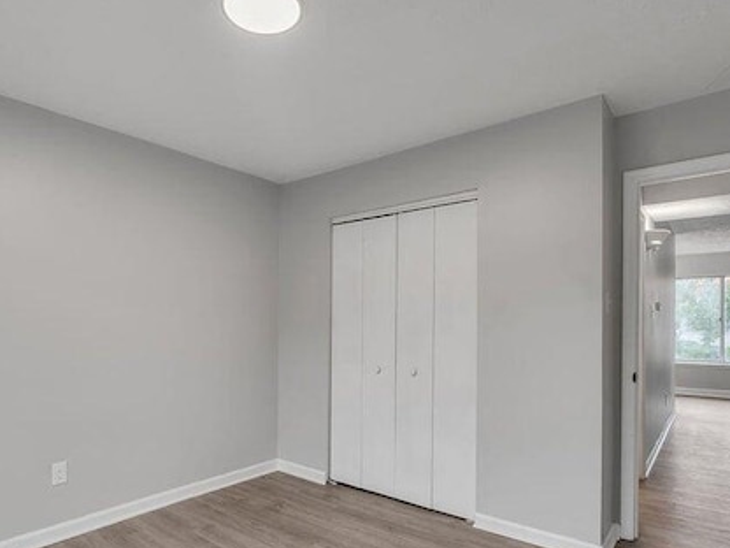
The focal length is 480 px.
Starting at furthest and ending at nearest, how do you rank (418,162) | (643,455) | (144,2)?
(643,455) → (418,162) → (144,2)

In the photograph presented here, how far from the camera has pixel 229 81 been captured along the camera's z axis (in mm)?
2463

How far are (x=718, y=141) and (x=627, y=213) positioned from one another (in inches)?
20.9

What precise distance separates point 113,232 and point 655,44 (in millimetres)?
3049

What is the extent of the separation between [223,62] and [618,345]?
8.77ft

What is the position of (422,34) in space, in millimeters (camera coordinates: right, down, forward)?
(232, -1005, 2127)

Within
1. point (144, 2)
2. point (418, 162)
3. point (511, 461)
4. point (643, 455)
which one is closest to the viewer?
point (144, 2)

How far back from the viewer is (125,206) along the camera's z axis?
120 inches

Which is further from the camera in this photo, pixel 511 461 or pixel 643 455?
pixel 643 455

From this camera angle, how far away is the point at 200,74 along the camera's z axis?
94.1 inches

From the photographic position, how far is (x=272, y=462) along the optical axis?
3931 millimetres

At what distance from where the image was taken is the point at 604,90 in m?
2.68

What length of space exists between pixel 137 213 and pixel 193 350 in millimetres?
1029

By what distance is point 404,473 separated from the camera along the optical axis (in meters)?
3.33

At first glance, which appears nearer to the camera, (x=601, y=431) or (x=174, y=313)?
(x=601, y=431)

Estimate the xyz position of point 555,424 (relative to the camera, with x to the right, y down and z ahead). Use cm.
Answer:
(106, 85, 269)

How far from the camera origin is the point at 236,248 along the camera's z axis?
377 cm

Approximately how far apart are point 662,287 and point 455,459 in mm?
4019

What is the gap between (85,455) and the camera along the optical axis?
8.89ft

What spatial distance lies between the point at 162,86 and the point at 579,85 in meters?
2.16

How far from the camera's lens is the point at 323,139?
3.26 m

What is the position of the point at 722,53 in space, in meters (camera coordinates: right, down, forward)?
(1.61, -0.98, 2.36)

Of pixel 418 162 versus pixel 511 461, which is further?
pixel 418 162
